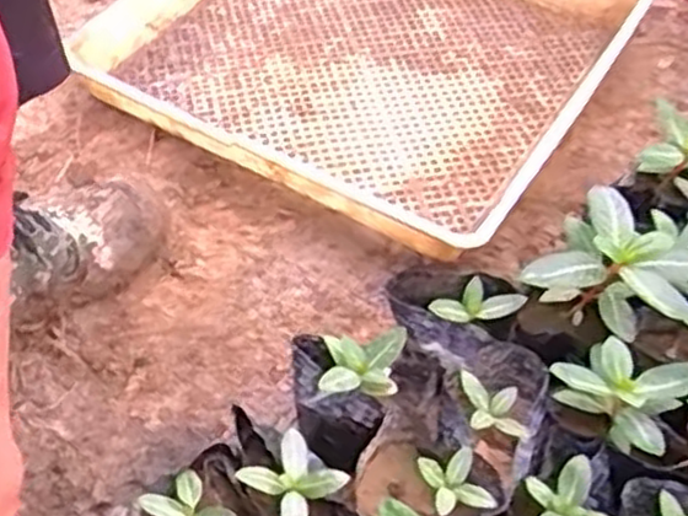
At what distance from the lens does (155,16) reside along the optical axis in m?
0.893

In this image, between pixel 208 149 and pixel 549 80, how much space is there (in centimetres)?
33.9

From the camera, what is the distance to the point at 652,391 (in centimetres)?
53.6

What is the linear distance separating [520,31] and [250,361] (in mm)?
479

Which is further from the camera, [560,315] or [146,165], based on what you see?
[146,165]

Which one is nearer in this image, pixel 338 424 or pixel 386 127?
pixel 338 424

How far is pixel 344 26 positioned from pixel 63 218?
40.3 cm

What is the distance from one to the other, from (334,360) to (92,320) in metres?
0.203

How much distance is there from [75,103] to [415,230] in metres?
0.368

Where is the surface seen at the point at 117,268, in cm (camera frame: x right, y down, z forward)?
(-17.3, 0.8, 64.4)

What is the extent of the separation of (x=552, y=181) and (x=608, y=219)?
212mm

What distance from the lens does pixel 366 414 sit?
53.8 centimetres

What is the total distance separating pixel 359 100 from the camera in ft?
2.740

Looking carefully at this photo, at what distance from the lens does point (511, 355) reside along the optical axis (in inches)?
22.84

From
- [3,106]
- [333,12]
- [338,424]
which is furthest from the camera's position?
[333,12]

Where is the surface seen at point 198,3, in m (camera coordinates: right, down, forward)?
(-0.157, -0.276, 0.917)

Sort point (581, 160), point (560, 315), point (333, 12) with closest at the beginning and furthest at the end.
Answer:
point (560, 315) → point (581, 160) → point (333, 12)

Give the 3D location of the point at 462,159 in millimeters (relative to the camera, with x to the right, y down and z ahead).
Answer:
(103, -88, 790)

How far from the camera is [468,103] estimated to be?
84.9cm

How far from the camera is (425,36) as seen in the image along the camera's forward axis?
90.6 centimetres

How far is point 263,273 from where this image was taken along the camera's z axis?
0.695 meters

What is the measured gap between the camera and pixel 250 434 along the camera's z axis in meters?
0.528

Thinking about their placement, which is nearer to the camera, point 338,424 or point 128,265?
point 338,424
